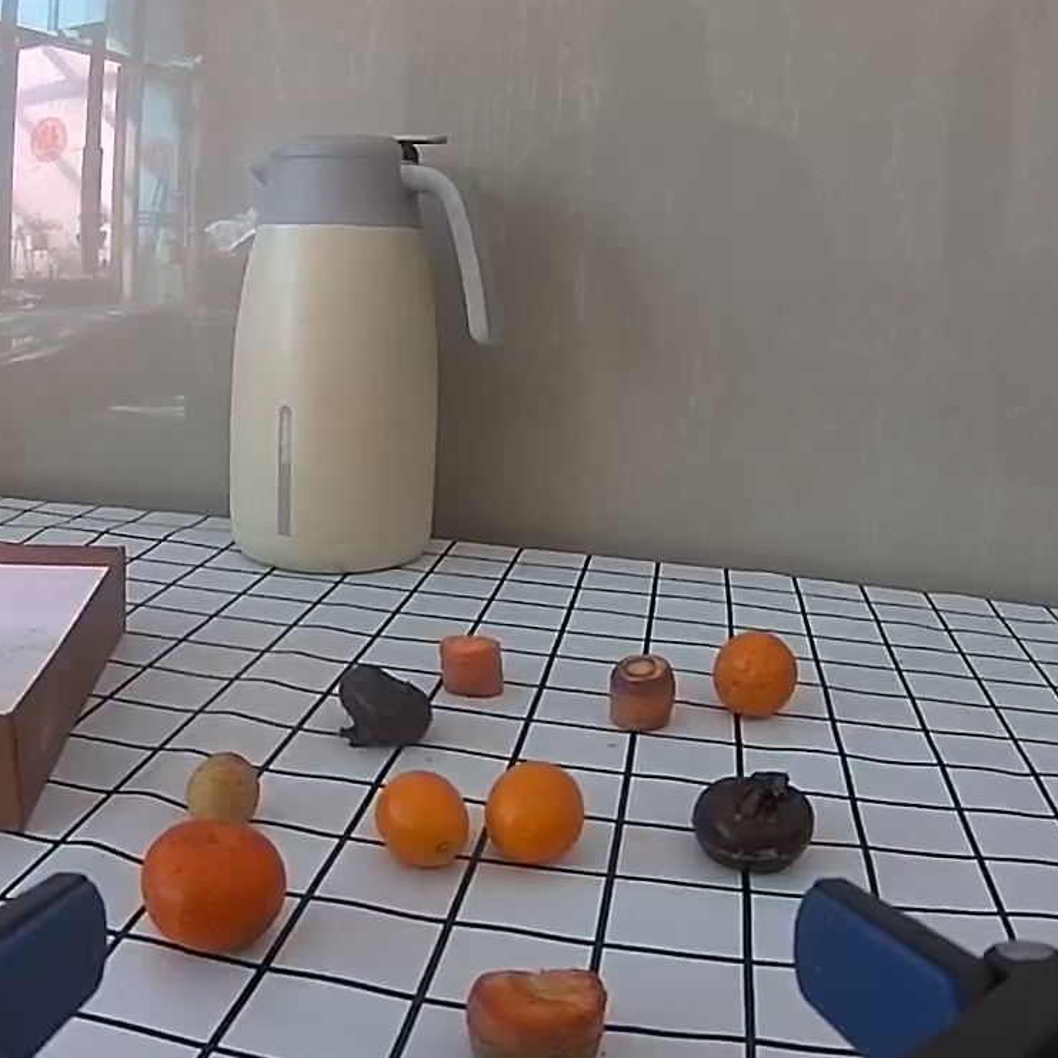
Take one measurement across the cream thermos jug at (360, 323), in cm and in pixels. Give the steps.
Physical size ≈ 26.8 cm
Endpoints: (352, 573), (367, 137)
Size in the image = √((367 - 352)² + (573 - 137)²) = 436 px
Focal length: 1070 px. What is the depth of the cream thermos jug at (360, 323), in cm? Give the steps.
Distance from the camera = focal length · physical size / size in the image = 1070 · 26.8 / 436 = 65.8 cm
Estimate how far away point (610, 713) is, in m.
0.486
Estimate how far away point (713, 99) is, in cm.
64.2
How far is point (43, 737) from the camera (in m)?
0.390
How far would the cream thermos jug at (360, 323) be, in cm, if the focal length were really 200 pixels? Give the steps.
Distance from the camera = focal length · physical size / size in the image = 200 · 26.8 / 436 = 12.3 cm
